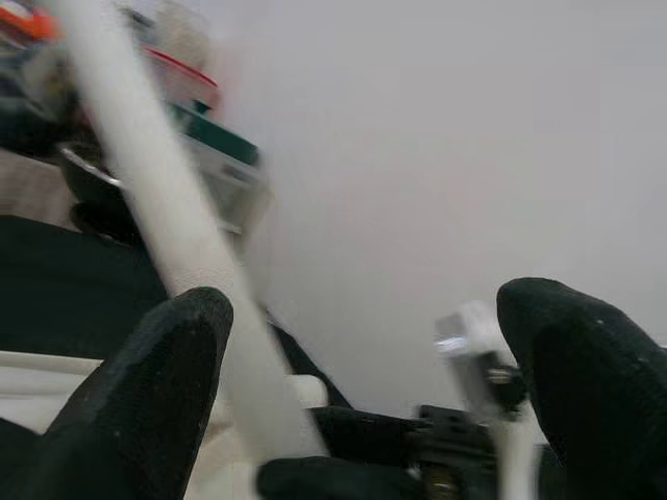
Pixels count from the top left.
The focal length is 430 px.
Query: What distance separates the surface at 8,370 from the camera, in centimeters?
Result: 33.5 cm
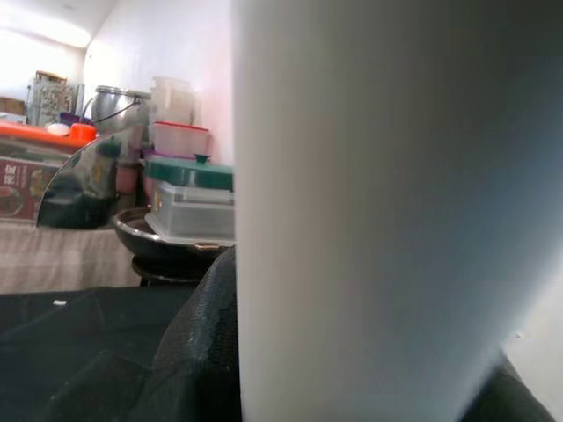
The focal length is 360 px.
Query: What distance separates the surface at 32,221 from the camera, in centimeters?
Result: 108.5 cm
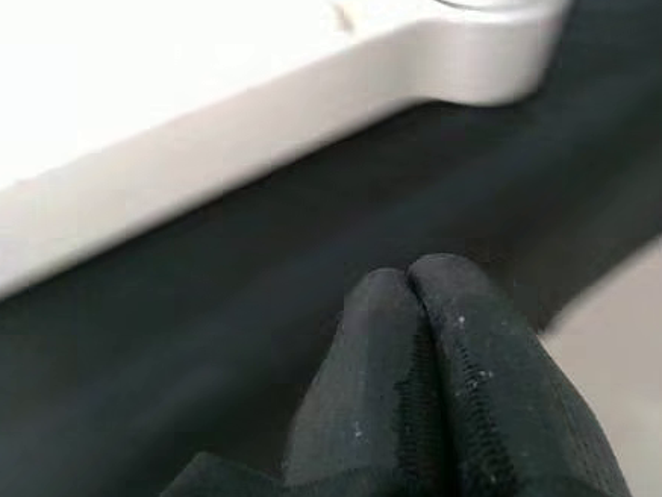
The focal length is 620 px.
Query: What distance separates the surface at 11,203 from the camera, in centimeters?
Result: 15.3 cm
